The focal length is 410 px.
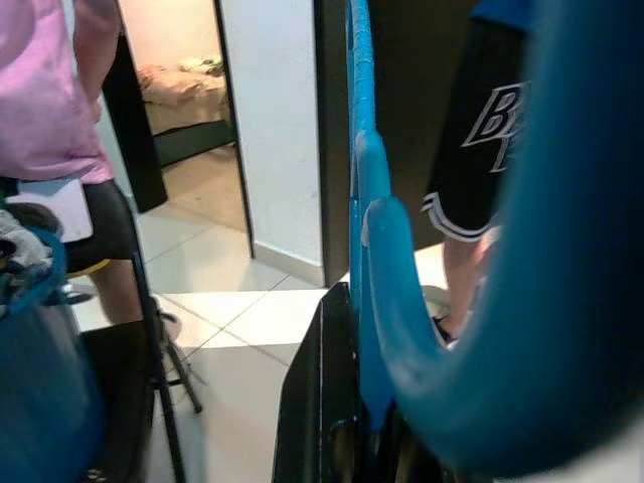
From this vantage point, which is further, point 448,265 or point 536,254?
point 448,265

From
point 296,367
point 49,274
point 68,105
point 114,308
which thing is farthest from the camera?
point 114,308

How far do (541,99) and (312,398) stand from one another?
5.3 centimetres

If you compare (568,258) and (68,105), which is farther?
(68,105)

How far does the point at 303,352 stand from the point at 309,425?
16mm

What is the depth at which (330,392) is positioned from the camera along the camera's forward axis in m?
0.065

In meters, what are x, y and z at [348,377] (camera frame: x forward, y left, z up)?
(0.067, -0.004, -0.023)

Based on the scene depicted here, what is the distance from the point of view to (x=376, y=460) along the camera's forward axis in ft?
0.205

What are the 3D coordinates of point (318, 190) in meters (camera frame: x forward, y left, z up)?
(1.274, 0.014, 0.141)

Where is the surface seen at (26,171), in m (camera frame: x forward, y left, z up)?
(0.590, 0.427, 0.093)

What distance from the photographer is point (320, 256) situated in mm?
1406

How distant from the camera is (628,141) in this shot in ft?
0.160

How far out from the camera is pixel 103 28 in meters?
0.596

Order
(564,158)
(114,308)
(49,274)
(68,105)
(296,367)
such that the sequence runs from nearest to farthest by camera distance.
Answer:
(564,158), (296,367), (49,274), (68,105), (114,308)

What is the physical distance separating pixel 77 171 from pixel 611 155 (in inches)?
28.34

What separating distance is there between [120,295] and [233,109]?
28.77 inches

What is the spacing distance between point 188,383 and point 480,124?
843mm

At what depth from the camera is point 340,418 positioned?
0.063 metres

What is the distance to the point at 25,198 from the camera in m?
0.594

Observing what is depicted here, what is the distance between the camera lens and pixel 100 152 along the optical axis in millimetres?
671

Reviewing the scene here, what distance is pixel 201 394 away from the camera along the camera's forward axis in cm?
109.5

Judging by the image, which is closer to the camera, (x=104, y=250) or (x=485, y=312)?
(x=485, y=312)

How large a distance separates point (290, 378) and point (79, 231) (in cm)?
67.5
